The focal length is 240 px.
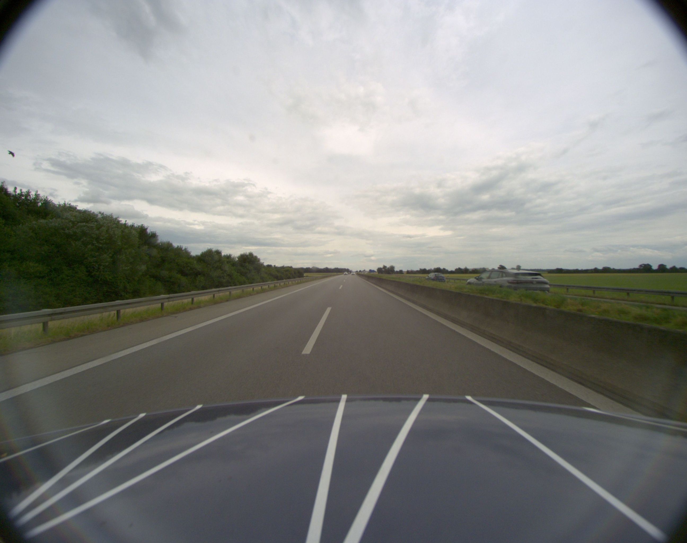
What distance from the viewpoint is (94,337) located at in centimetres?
680

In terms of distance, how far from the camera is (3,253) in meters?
21.1

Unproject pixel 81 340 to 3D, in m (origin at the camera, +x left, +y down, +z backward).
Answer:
(7.10, 1.78, -6.50)

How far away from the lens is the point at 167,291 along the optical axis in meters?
36.4

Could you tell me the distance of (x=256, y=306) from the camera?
40.1ft

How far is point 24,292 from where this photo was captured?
19673 millimetres

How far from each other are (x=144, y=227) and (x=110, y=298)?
595 inches

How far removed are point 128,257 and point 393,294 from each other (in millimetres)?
30838

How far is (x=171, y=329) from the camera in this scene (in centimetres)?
752

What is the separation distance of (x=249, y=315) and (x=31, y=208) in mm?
55024

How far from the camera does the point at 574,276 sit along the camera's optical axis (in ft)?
25.4

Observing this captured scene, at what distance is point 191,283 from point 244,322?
136 ft

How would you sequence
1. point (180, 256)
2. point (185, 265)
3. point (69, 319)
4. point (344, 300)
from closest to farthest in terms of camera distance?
point (69, 319)
point (344, 300)
point (185, 265)
point (180, 256)

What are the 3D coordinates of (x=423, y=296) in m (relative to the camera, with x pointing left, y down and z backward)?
(-3.50, 0.97, -10.80)

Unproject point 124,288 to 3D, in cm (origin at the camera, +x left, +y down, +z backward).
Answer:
(2552, 160, -2791)

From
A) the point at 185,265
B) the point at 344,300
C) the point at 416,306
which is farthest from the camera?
the point at 185,265

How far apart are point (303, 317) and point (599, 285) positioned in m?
9.25

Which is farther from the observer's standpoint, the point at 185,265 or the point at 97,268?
the point at 185,265

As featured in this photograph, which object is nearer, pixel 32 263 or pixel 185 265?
pixel 32 263

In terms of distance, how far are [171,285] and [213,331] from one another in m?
37.4

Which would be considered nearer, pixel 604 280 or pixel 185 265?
pixel 604 280

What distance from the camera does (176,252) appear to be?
4680cm

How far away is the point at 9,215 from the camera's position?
29135 mm
